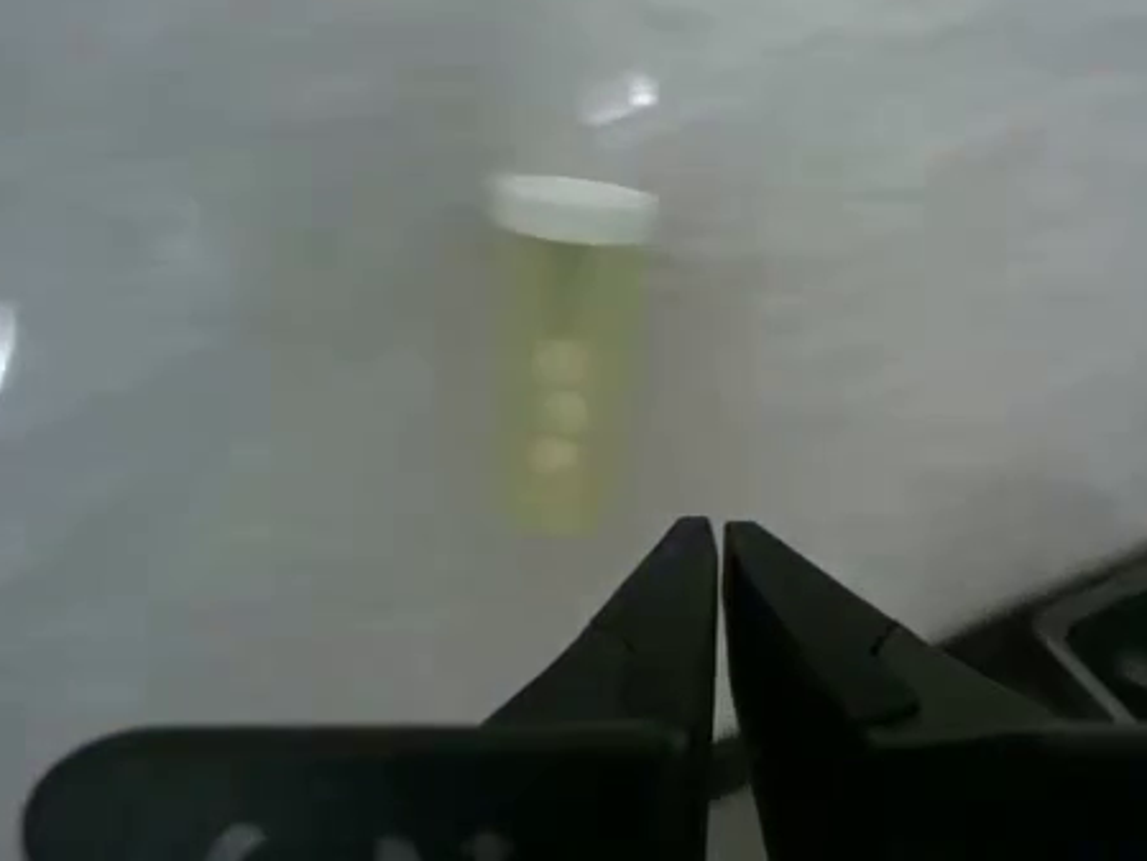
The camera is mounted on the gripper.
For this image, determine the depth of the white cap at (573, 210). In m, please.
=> Around 0.151 m.
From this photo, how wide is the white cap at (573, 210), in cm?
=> 1.1 cm
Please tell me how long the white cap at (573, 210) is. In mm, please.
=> I'd say 30 mm.
